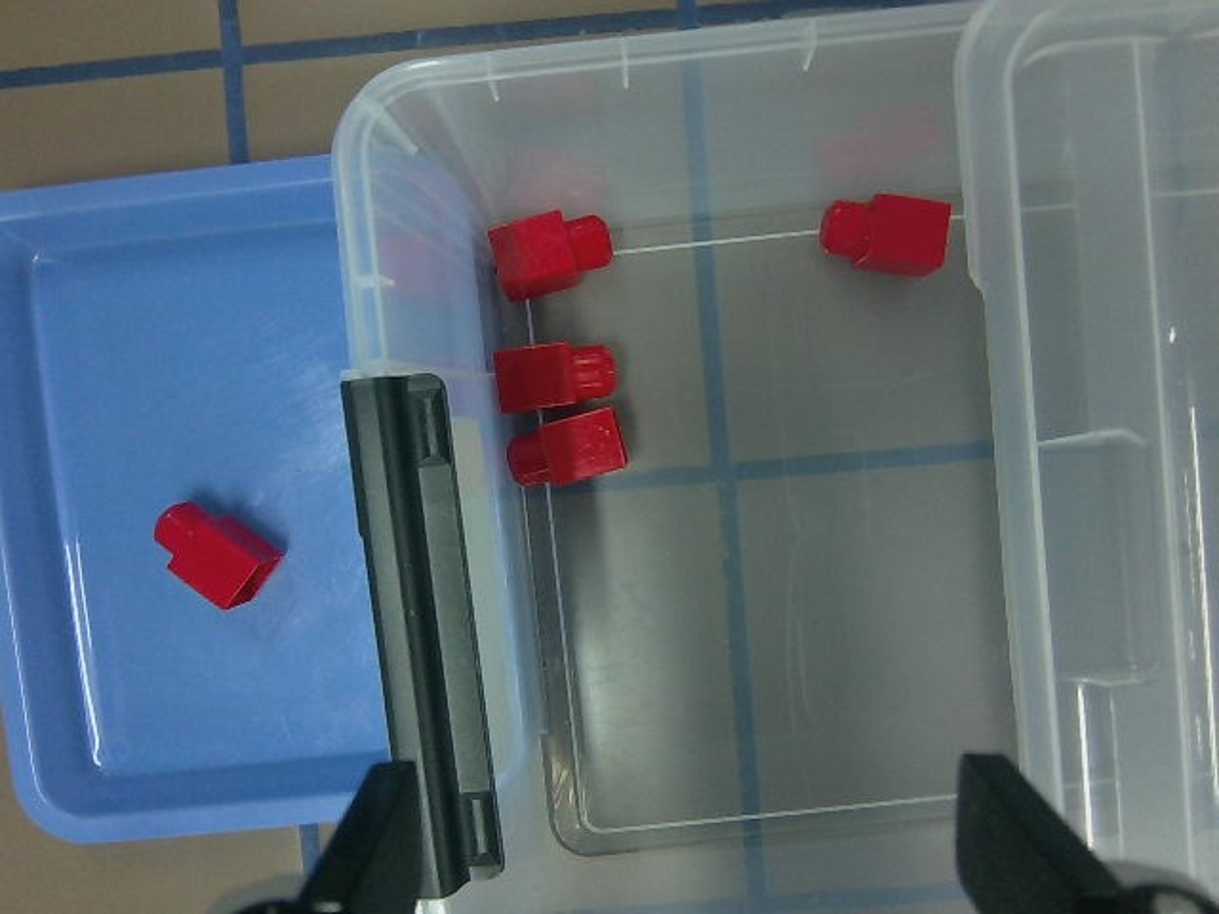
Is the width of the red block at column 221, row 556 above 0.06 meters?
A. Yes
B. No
B. No
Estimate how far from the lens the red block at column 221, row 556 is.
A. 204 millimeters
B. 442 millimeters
B. 442 millimeters
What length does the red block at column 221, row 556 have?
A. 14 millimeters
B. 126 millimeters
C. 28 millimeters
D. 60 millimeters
D. 60 millimeters
